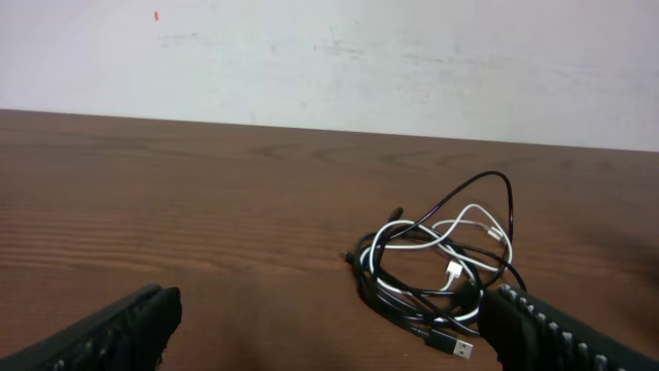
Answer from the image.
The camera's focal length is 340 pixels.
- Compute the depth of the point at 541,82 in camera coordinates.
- The point at 541,82 sits about 585 mm away.
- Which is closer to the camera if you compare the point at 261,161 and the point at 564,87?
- The closer one is the point at 261,161.
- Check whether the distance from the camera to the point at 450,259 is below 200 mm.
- No.
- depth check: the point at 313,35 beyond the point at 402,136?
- No.
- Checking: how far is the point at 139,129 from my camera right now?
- Somewhere near 540 mm.
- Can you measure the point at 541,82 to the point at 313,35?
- Just about 406 mm.
